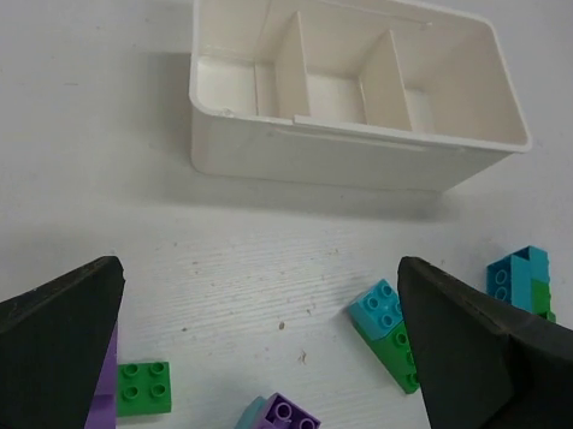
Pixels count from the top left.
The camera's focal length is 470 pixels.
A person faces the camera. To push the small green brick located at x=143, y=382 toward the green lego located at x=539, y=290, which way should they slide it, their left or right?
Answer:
Left.
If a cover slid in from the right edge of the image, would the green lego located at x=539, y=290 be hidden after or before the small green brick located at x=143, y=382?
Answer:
Before.
